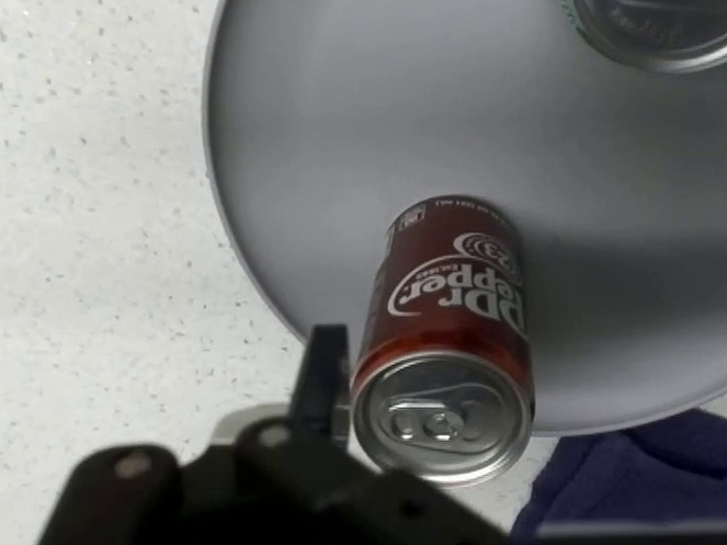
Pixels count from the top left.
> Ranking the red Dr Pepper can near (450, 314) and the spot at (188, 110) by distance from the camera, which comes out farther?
spot at (188, 110)
